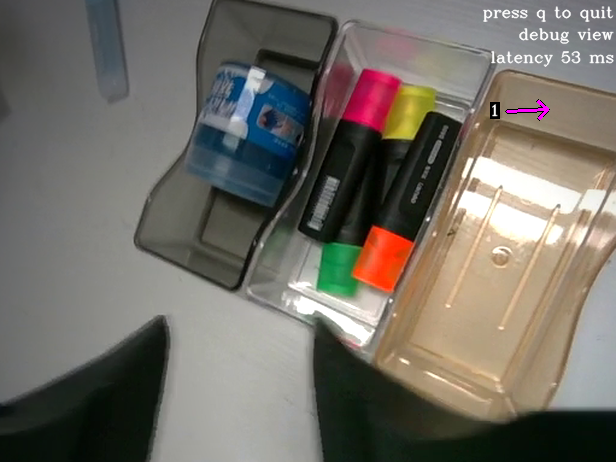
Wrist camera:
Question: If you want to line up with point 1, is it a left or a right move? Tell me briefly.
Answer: Compared with the jaws, point 1 is off to the right.

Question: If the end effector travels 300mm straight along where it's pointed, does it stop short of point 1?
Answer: no

